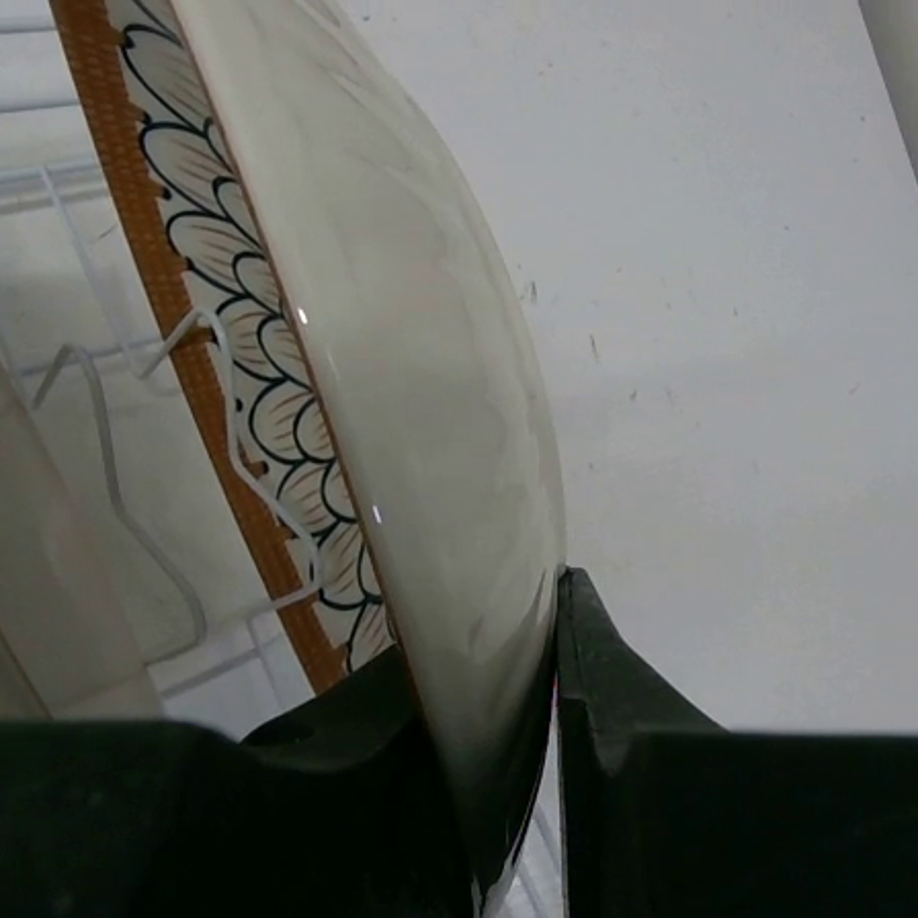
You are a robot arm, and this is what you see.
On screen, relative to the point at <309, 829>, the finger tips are higher.
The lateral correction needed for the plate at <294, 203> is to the left.
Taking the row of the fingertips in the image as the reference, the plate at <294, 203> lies above it.
